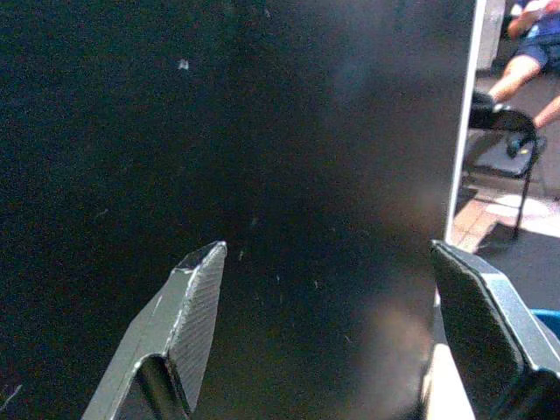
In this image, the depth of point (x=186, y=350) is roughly 76 mm.
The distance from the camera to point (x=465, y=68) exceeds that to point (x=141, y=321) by 457 mm.
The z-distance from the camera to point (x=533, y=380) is 67 mm.
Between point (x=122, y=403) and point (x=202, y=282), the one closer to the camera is point (x=122, y=403).
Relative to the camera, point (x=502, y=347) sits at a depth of 72 mm.
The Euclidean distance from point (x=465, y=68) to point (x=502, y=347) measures 572 mm.
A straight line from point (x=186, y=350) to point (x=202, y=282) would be 17 mm long.
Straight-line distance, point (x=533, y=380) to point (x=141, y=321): 80 mm.
